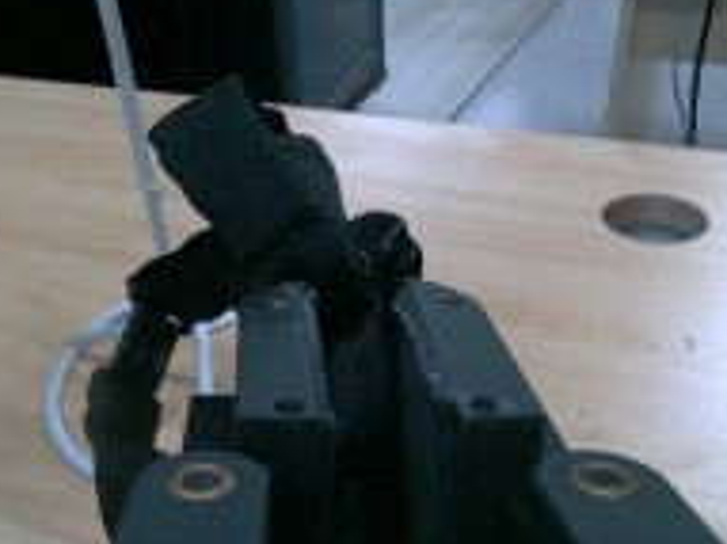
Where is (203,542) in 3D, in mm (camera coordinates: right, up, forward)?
(-12, -21, 62)

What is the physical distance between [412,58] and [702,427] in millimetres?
2298

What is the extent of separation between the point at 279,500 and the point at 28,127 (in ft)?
1.831

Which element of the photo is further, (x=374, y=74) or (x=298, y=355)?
(x=374, y=74)

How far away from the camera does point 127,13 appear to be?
1.455 m

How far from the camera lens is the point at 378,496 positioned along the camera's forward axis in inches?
3.57

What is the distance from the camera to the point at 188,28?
4.881 feet

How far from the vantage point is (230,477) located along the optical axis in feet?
0.230

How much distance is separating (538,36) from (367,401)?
2.655 metres

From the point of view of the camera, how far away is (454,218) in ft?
1.415

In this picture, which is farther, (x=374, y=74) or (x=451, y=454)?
(x=374, y=74)

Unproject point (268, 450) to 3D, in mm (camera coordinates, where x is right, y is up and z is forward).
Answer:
(-9, -17, 76)

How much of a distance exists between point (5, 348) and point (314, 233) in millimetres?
289

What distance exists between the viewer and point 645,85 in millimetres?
1598

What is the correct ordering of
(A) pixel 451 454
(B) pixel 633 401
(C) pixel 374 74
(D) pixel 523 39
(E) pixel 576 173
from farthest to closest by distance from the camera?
(D) pixel 523 39
(C) pixel 374 74
(E) pixel 576 173
(B) pixel 633 401
(A) pixel 451 454

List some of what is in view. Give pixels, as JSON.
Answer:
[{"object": "black bow tie", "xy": [264, 188]}]

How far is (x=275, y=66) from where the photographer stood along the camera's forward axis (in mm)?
1575

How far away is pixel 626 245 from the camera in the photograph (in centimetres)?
40.4
